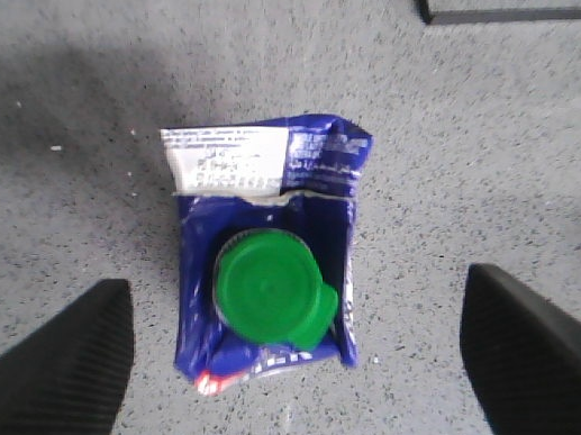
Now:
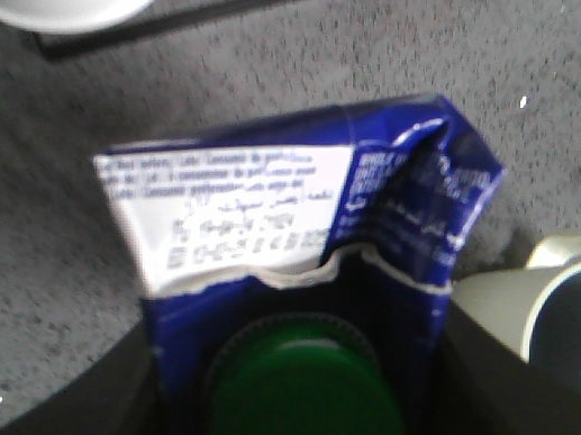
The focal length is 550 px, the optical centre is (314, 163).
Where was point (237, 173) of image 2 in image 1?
moved
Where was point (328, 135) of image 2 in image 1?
moved
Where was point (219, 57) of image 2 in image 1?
[540, 51]
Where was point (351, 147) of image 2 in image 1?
moved
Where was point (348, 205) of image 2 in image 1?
moved
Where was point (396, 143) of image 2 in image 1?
moved
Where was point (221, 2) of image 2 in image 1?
[550, 12]
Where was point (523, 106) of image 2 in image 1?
out of view
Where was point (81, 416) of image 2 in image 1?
on the gripper
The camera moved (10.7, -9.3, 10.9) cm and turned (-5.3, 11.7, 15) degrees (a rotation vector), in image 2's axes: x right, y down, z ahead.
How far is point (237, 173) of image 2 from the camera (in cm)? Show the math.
Match in image 1: it moved, so can't triangulate
Depth by eye ≈ 6.9 cm
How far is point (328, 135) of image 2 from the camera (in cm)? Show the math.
Match in image 1: it moved, so can't triangulate
Depth by eye ≈ 7.3 cm
